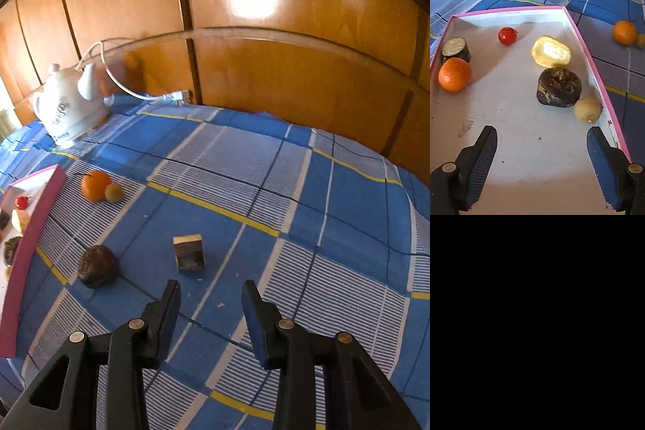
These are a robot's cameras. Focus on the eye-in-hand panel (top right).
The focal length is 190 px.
### Would you say the small tan fruit near (588, 109) is wider than 0.04 m?
A. No
B. Yes
A

### Distance of the yellow half fruit near (551, 51) from the lens?
A. 0.478 m
B. 0.225 m
B

### Which is farther away in this picture, the dark lumpy fruit near (559, 86) or the red tomato near (507, 35)?
A. the dark lumpy fruit
B. the red tomato
B

